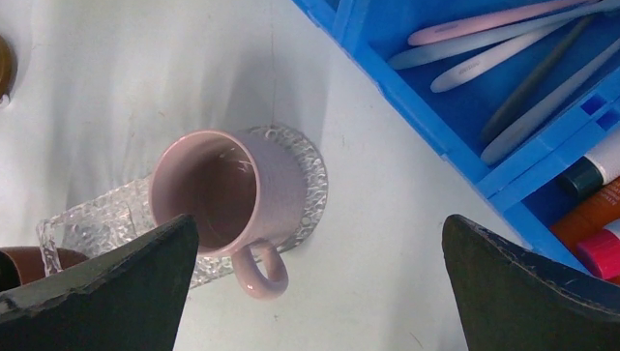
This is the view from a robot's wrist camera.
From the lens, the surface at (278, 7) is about 39 cm away.
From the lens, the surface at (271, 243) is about 33 cm away.
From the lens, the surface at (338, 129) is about 36 cm away.
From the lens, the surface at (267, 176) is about 29 cm away.
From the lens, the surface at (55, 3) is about 47 cm away.
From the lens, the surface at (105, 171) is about 43 cm away.
